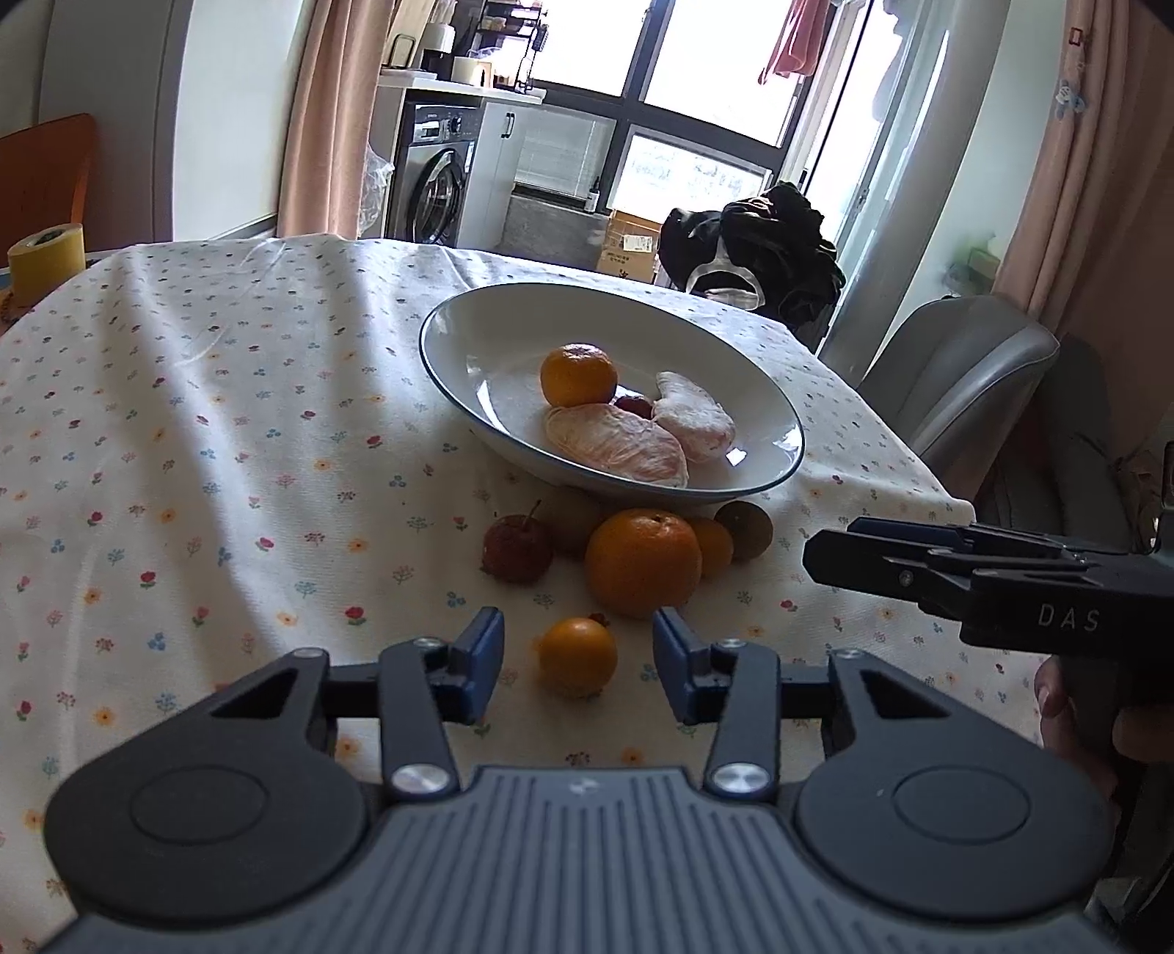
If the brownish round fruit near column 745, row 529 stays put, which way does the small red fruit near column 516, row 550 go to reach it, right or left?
right
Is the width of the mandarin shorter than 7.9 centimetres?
yes
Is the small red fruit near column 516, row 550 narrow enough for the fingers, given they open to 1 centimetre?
no
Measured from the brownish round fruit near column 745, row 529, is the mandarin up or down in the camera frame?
up
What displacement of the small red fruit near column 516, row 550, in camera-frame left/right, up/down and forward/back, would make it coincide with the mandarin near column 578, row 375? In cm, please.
2.2 right, then 7.7 up, then 7.1 forward
